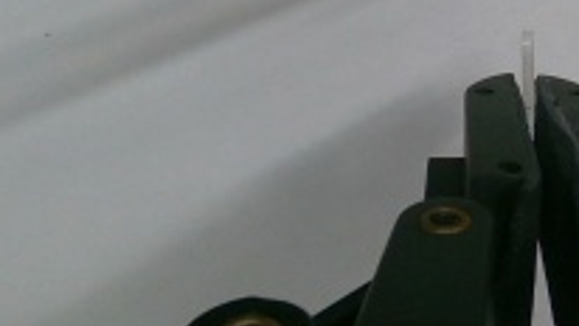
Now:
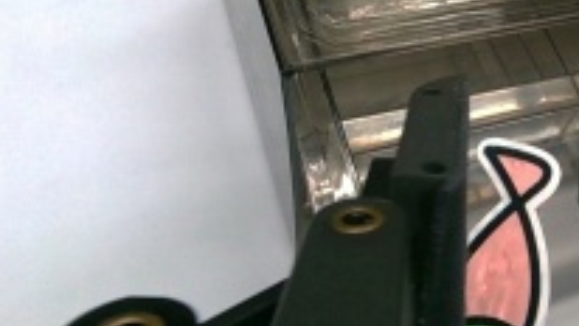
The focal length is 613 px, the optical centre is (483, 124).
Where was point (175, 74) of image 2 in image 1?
out of view
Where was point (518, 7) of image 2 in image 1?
out of view
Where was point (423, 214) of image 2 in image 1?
on the gripper
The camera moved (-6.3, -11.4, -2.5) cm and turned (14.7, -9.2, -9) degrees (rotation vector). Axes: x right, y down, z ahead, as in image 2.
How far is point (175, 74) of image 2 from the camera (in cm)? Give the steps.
In image 1: out of view, so can't triangulate
Depth by eye: about 22.9 cm
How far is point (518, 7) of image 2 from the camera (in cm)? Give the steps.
In image 1: out of view, so can't triangulate
Depth by eye: about 14.0 cm
